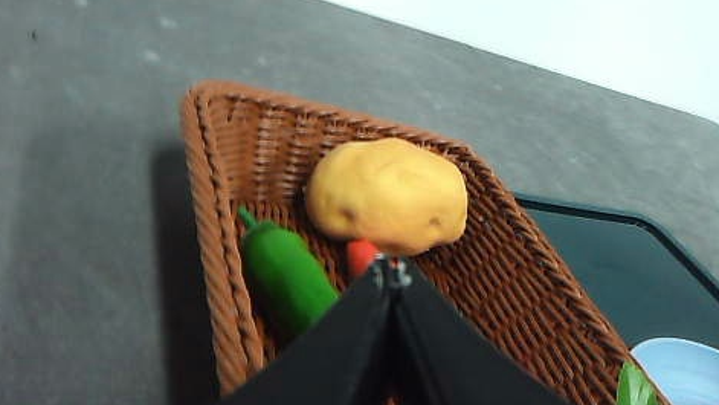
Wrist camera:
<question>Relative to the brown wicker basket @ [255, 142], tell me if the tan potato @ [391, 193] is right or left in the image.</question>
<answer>right</answer>
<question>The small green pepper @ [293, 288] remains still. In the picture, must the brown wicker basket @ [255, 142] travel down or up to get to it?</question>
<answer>down</answer>
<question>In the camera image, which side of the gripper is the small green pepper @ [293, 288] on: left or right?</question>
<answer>left</answer>
